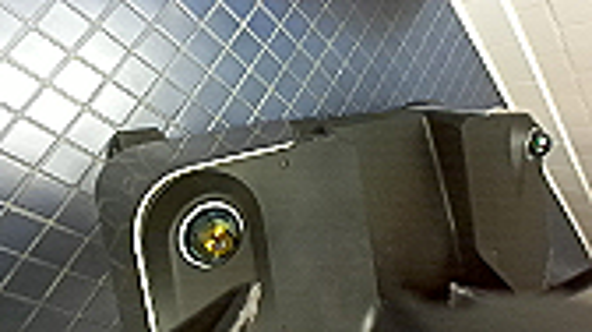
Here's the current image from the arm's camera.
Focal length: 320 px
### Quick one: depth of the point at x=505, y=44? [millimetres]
823 millimetres

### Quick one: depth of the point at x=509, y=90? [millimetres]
938 millimetres

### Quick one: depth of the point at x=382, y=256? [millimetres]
403 millimetres

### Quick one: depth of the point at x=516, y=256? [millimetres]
489 millimetres

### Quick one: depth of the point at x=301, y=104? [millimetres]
605 millimetres

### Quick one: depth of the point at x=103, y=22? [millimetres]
450 millimetres

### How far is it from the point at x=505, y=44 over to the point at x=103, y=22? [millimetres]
916 millimetres

